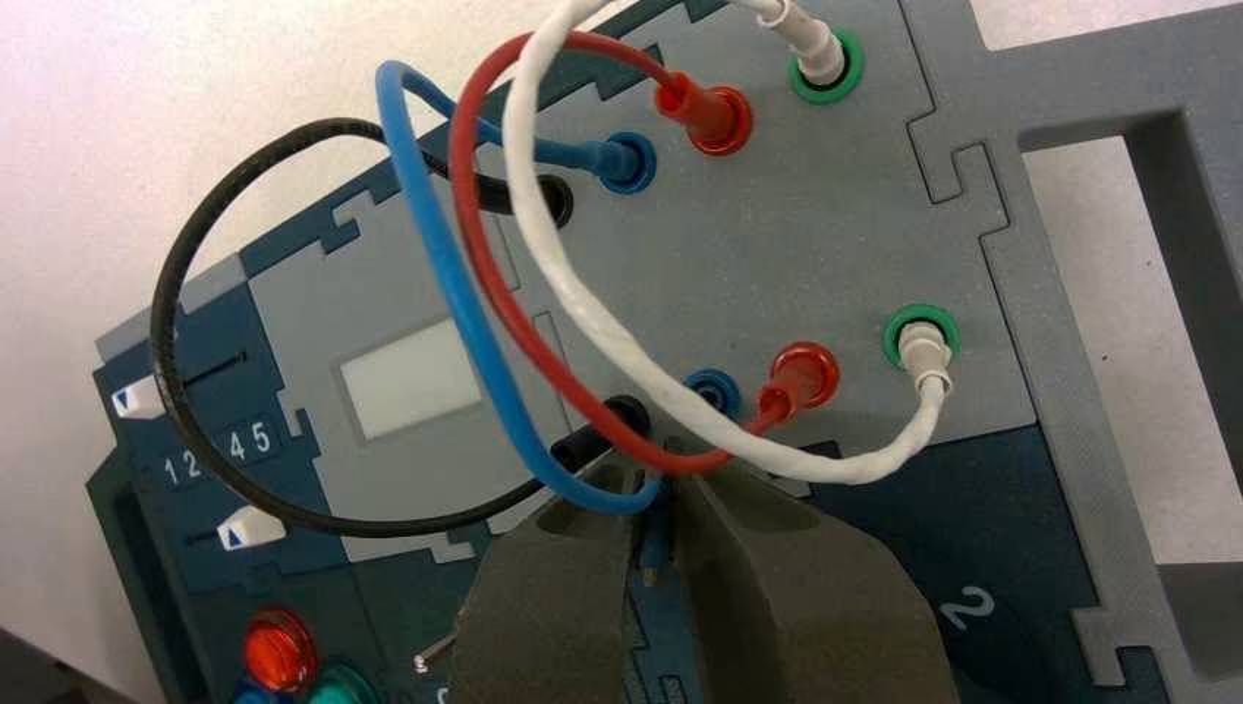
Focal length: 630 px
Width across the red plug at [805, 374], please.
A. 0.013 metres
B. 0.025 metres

A

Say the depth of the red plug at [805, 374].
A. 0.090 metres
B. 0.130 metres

B

